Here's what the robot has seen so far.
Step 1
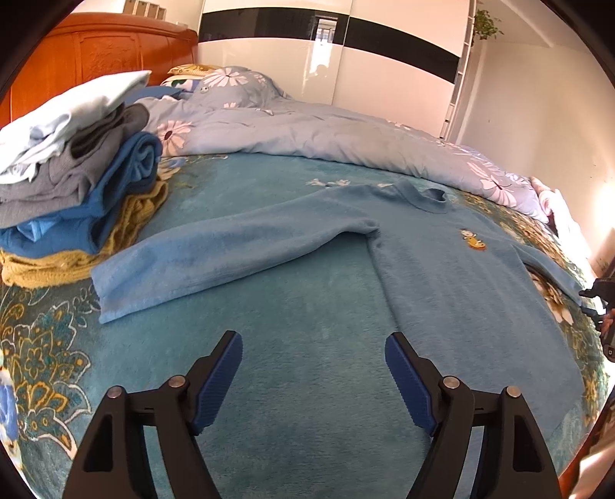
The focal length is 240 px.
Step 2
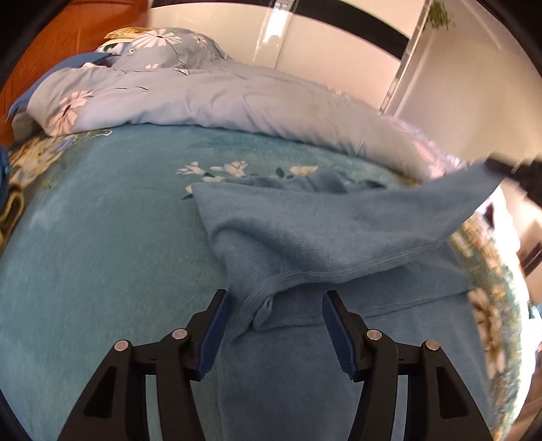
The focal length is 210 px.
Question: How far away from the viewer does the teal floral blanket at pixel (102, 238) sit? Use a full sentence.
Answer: The depth of the teal floral blanket at pixel (102, 238) is 140 mm.

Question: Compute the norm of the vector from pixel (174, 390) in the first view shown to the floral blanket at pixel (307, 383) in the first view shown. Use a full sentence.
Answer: The direct distance between pixel (174, 390) in the first view shown and the floral blanket at pixel (307, 383) in the first view shown works out to 106 mm.

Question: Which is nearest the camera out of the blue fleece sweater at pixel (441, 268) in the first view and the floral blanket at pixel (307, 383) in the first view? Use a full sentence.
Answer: Of the blue fleece sweater at pixel (441, 268) in the first view and the floral blanket at pixel (307, 383) in the first view, nearest the camera position is the floral blanket.

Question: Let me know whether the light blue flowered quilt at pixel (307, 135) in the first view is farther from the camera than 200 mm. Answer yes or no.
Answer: Yes.

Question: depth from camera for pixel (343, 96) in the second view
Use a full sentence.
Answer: From where the picture was taken, pixel (343, 96) in the second view is about 913 mm away.

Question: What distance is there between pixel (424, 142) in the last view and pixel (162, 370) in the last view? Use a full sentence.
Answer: Measured point to point, pixel (424, 142) in the last view and pixel (162, 370) in the last view are 860 mm apart.

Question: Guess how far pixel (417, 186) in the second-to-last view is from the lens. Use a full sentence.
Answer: Measured from the camera, pixel (417, 186) in the second-to-last view is 479 mm away.

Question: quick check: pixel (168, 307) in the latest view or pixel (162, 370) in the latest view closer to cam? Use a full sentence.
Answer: Of pixel (168, 307) in the latest view and pixel (162, 370) in the latest view, the camera is closer to pixel (162, 370) in the latest view.

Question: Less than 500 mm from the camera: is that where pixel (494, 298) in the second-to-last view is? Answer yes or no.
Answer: Yes.

